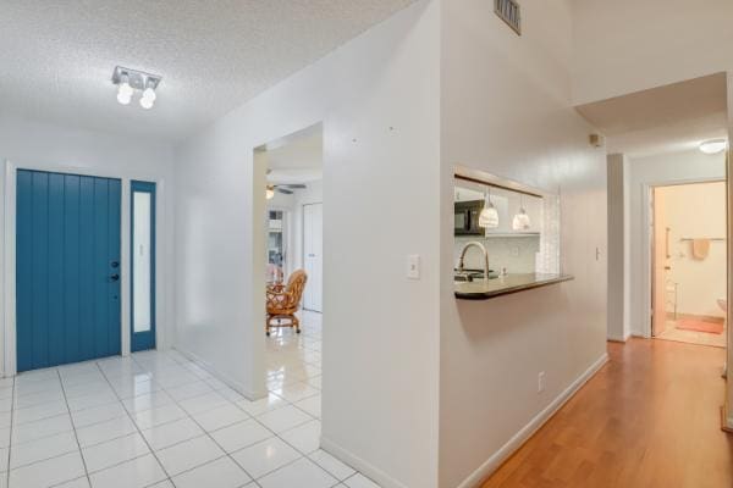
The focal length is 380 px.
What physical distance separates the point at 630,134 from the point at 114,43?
4.68 m

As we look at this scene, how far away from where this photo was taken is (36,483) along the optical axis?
2.00 m

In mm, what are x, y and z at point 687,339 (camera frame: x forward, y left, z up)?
(4969, -4210, -1259)

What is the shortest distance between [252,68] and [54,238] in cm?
297

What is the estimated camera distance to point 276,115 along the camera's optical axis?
113 inches

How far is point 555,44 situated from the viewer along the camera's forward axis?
2906 millimetres

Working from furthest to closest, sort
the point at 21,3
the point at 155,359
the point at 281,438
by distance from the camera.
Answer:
1. the point at 155,359
2. the point at 281,438
3. the point at 21,3

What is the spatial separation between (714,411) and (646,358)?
4.76 ft

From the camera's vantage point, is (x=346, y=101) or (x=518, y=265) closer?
(x=346, y=101)

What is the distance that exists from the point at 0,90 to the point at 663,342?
7448mm

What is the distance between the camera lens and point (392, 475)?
195 cm

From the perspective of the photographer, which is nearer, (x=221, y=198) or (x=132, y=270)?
(x=221, y=198)

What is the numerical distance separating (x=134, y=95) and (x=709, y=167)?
251 inches

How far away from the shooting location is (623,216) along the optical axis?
502 cm

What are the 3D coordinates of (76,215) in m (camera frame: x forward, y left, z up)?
(4.02, 3.08, 0.31)

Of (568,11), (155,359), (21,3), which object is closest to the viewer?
(21,3)

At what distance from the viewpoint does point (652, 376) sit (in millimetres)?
3641

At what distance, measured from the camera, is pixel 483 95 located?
6.66 ft

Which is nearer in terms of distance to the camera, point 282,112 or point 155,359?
point 282,112

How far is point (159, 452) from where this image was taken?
7.60 feet

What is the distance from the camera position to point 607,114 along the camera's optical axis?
338 cm

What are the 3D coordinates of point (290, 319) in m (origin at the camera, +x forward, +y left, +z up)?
(5.71, 1.15, -1.13)

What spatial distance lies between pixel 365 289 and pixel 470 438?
94 centimetres
